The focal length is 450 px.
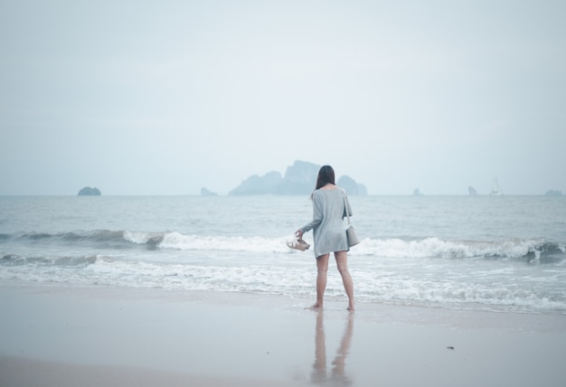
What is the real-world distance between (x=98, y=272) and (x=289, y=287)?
4901 mm

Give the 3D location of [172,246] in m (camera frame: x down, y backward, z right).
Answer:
(2.14, -18.28, -4.48)

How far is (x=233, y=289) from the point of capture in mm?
8148

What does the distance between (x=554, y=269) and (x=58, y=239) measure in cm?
1987

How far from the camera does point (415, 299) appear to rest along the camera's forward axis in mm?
7367

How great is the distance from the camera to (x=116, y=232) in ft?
70.4

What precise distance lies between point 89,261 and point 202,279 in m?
4.47

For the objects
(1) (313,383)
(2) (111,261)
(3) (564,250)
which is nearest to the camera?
(1) (313,383)

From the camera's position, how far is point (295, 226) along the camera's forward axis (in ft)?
97.1

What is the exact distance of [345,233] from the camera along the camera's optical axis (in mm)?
6324

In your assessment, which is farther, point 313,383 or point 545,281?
point 545,281

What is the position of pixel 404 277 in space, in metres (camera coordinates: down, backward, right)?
(1.81, -9.79, 2.64)

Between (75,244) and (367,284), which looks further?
(75,244)

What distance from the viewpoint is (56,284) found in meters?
8.71

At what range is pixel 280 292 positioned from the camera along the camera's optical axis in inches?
311

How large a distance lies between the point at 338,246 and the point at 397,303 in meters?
1.55

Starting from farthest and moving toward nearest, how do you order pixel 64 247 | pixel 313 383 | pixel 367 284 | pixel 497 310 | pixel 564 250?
pixel 64 247, pixel 564 250, pixel 367 284, pixel 497 310, pixel 313 383

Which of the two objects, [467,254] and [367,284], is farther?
[467,254]

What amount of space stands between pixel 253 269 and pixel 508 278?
18.3ft

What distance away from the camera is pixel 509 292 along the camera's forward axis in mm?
7684

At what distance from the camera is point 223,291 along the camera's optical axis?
26.0 feet

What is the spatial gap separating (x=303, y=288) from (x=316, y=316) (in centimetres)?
230

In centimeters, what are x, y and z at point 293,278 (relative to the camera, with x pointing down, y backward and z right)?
(178, -940, 22)
